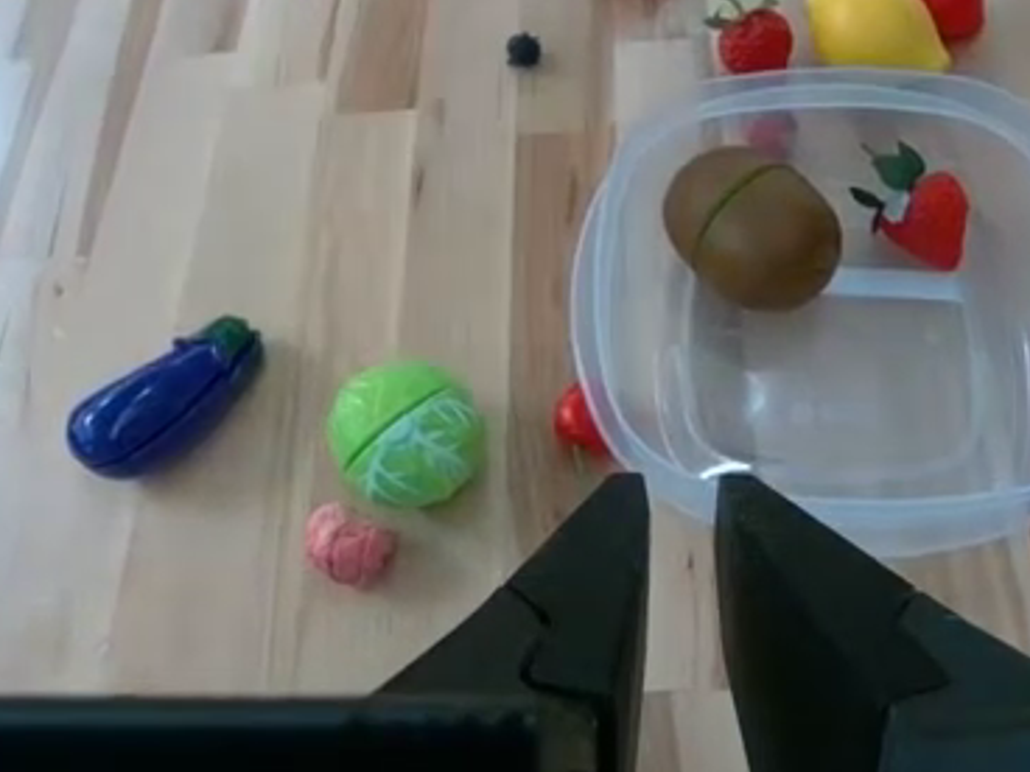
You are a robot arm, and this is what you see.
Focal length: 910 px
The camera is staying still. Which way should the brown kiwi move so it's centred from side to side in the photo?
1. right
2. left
2
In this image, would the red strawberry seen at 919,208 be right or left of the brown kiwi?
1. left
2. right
2
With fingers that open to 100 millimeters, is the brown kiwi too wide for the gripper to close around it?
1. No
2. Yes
1
